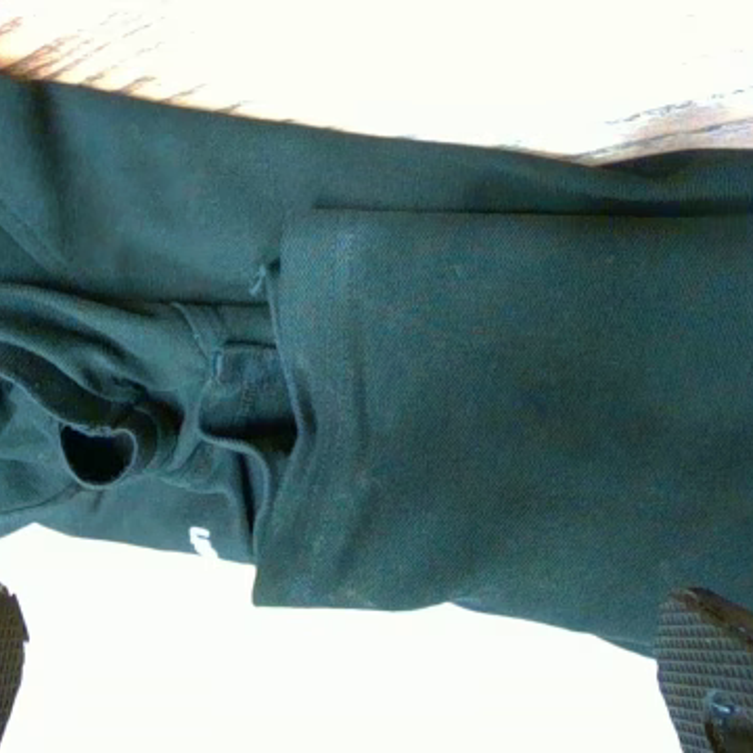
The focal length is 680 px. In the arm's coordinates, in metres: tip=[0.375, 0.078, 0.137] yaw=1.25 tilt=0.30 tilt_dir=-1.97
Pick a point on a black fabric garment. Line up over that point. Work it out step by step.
Black fabric garment: at (519, 385)
Spot straight below the gripper: (461, 338)
Gap right in the picture ≈ 0.018 m
Gap up in the picture ≈ -0.013 m
Picture right, in the arm's axes = (cos(yaw), sin(yaw)) = (cos(1.25), sin(1.25)) = (0.315, 0.949)
Picture up, in the arm's axes = (-sin(yaw), cos(yaw)) = (-0.949, 0.315)
Move = gap right × picture right + gap up × picture up = 0.018 × (0.315, 0.949) + (-0.013) × (-0.949, 0.315) = (0.018, 0.013) m
Target = tip + move = (0.375, 0.078) + (0.018, 0.013) = (0.393, 0.091) m
Distance to move = √(0.018² + 0.013²) = 0.022 m
Lined up already (within 0.02 m)? 0.022 ≥ 0.02, so no
